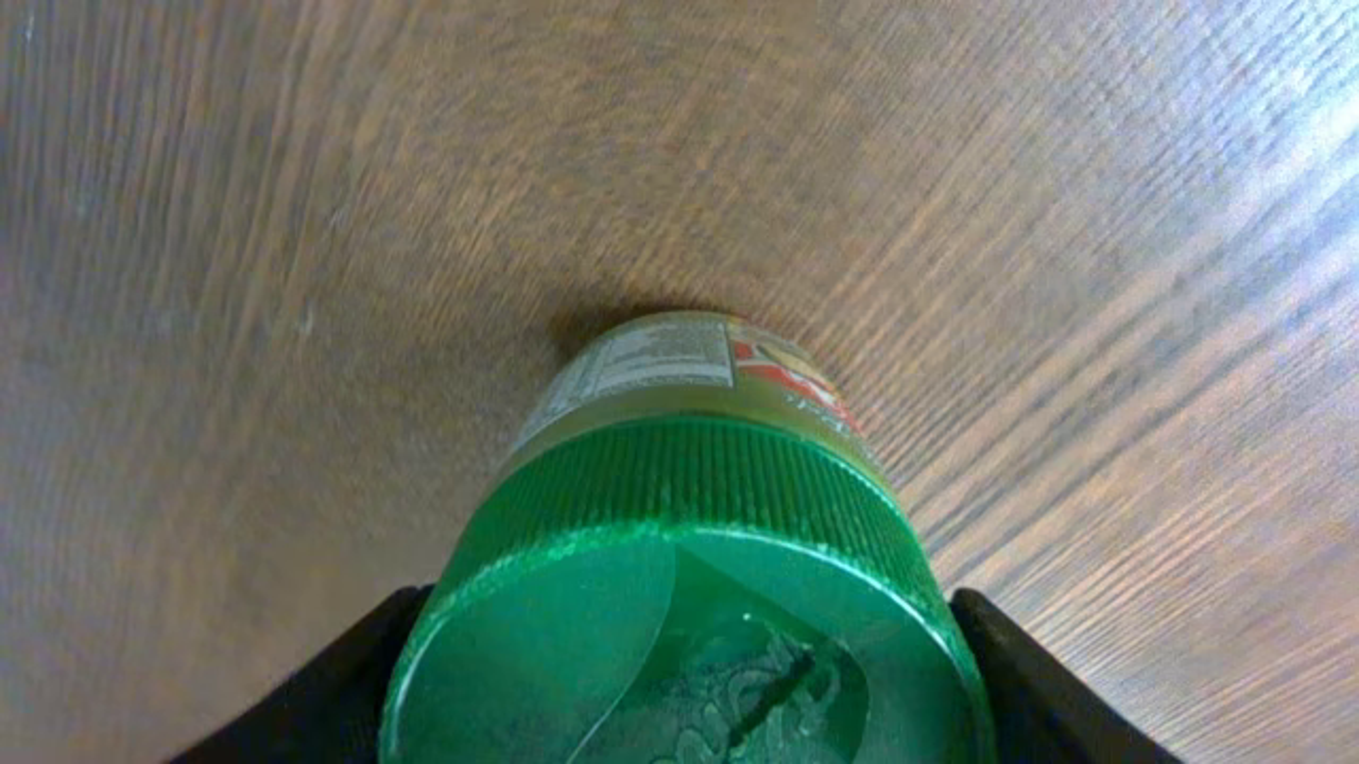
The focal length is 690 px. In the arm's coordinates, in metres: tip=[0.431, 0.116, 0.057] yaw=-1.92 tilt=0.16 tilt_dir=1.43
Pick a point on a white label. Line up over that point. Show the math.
White label: at (672, 351)
Spot straight below the gripper: (720, 410)
Error right in the image ~ -0.005 m
Error up in the image ~ 0.029 m
Image right, in the arm's axes = (cos(yaw), sin(yaw)) = (cos(-1.92), sin(-1.92)) = (-0.342, -0.940)
Image up, in the arm's axes = (-sin(yaw), cos(yaw)) = (0.940, -0.342)
Move = error right * image right + error up * image up = -0.005 * (-0.342, -0.940) + 0.029 * (0.940, -0.342) = (0.029, -0.005) m
Target = tip + move = (0.431, 0.116) + (0.029, -0.005) = (0.460, 0.111) m
Length of the move = sqrt(0.029**2 + (-0.005)**2) = 0.029 m
Lined up to begin with (within 0.02 m)? 0.029 >= 0.02, so no
